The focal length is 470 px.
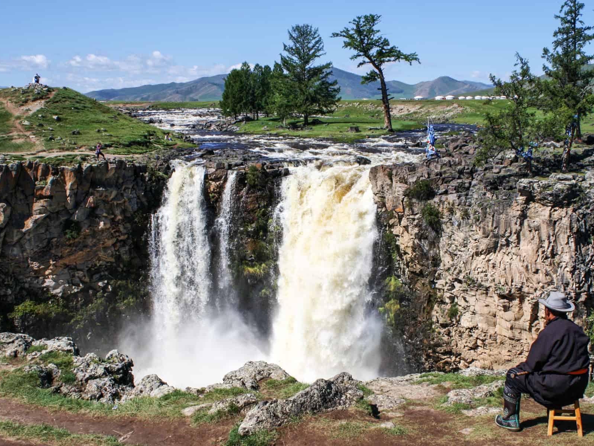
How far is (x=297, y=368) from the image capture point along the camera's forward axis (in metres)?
26.3

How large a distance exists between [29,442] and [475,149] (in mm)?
27579

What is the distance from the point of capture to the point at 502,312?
21692 millimetres

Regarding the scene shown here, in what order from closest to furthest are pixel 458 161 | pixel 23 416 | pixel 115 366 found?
pixel 23 416 → pixel 115 366 → pixel 458 161

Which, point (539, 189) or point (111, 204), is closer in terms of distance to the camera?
point (539, 189)

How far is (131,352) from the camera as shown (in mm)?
29630

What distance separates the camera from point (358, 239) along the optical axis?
26390 millimetres

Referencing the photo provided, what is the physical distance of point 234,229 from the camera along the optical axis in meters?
29.4

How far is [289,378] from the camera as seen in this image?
1648cm

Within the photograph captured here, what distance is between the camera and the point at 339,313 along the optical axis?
26.6 m

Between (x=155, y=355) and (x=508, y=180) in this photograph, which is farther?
(x=155, y=355)

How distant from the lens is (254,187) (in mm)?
28884

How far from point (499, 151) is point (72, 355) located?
23534mm

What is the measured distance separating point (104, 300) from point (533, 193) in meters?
24.8

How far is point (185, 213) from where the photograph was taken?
29.4 metres

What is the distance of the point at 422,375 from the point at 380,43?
38.7m

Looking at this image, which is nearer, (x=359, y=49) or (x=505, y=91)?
(x=505, y=91)

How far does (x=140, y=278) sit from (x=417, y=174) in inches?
719

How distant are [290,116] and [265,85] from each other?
45.8ft

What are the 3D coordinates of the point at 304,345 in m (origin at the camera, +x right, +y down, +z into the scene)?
(0.43, 6.99, 27.07)

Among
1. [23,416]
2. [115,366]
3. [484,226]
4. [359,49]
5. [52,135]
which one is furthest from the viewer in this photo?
[359,49]

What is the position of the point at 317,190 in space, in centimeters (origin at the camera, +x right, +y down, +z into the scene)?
(121, -194, 2792)

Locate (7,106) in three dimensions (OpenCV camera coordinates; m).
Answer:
(-28.99, -11.67, 47.25)
